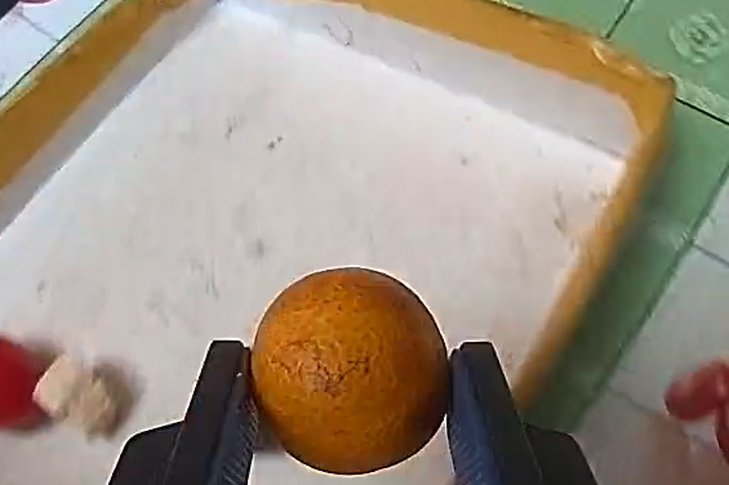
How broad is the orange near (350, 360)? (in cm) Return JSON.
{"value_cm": 2.9}

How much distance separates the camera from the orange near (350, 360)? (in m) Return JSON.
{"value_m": 0.110}

